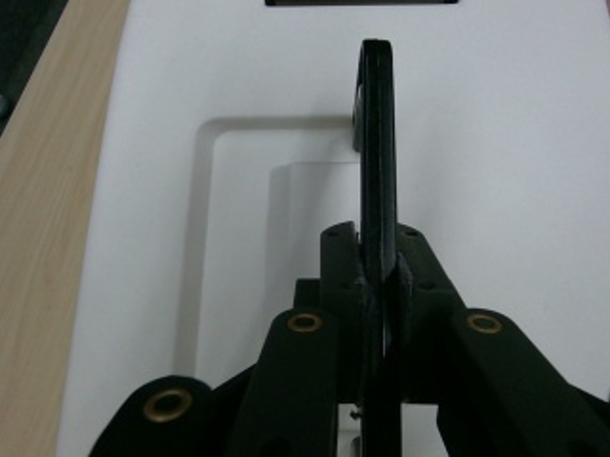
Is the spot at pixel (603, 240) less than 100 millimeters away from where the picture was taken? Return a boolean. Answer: False
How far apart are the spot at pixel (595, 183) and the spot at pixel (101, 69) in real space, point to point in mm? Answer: 441
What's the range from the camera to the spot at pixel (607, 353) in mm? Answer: 132
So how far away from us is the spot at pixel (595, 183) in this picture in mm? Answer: 156
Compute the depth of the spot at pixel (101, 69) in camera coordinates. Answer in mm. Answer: 427
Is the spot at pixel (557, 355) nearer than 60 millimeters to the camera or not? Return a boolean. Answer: False
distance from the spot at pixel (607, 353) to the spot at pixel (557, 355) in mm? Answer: 16
